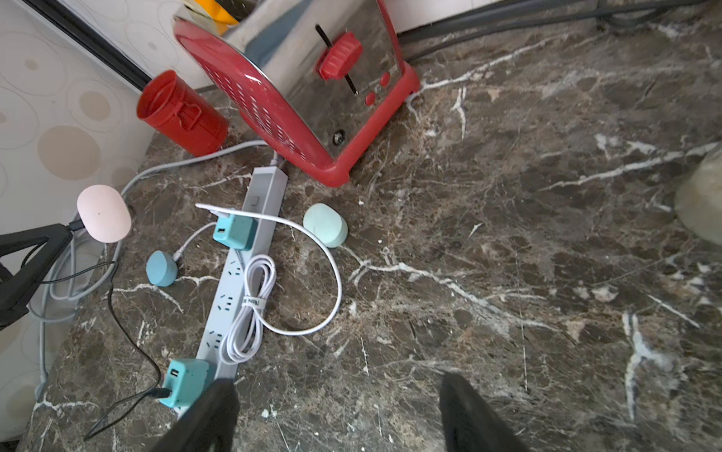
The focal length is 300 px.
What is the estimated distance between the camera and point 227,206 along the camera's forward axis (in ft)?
1.582

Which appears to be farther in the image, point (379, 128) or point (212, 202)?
point (212, 202)

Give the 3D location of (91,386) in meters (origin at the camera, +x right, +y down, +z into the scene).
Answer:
(-0.440, 0.243, 0.463)

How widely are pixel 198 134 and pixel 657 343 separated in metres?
0.614

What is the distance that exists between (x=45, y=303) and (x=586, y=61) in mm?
941

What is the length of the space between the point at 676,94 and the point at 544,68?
4.42 inches

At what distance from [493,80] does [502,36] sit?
0.065m

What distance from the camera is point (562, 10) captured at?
1.214ft

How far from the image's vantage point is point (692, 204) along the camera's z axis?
0.249m

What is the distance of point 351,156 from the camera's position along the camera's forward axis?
37.2cm

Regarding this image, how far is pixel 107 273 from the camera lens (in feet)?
1.779

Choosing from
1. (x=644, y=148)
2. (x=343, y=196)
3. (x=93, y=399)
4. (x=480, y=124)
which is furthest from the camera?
(x=93, y=399)

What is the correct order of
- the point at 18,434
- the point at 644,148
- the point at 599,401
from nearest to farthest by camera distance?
the point at 599,401
the point at 644,148
the point at 18,434

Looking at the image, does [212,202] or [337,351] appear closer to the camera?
[337,351]

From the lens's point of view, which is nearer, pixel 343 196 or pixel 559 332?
pixel 559 332

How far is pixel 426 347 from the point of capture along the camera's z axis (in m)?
0.302

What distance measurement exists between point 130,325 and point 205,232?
0.192m

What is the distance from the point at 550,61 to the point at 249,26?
1.064 feet

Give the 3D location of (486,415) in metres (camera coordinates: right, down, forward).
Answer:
(0.030, 0.043, 0.078)

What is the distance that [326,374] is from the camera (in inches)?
12.95

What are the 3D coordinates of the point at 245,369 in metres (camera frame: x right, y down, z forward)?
(-0.144, 0.165, 0.368)

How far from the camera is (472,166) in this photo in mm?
347

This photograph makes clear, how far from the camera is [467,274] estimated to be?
0.310 m
